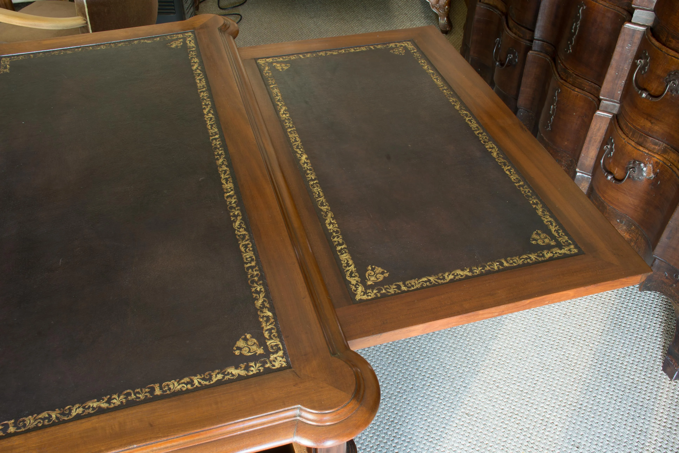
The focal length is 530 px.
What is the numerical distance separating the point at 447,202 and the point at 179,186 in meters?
0.52

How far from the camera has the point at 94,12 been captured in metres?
1.61

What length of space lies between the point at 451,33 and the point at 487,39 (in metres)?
0.62

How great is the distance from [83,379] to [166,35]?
41.5 inches

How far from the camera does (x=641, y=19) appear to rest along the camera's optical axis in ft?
4.15

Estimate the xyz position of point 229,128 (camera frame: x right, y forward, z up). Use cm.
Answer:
(-23, 112, 21)

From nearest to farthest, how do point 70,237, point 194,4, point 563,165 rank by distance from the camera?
point 70,237 → point 563,165 → point 194,4

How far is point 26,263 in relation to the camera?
33.4 inches

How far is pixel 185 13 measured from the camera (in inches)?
99.3

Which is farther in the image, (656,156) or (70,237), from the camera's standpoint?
(656,156)

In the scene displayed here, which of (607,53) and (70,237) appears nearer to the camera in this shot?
(70,237)

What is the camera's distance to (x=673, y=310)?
4.86 feet

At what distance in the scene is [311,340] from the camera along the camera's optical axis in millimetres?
744

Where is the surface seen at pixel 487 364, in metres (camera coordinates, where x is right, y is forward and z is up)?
(0.38, 1.35, -0.35)

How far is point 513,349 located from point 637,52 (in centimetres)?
81

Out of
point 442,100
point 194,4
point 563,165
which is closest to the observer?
point 442,100

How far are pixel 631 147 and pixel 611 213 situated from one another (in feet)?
0.78

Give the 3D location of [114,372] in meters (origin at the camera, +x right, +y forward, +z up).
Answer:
(-0.30, 0.70, -0.19)

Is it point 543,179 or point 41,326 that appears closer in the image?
point 41,326

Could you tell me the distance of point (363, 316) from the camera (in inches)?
33.8

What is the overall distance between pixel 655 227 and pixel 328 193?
2.87 ft

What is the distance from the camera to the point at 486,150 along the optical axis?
3.91 feet

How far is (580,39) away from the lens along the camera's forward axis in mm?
1487
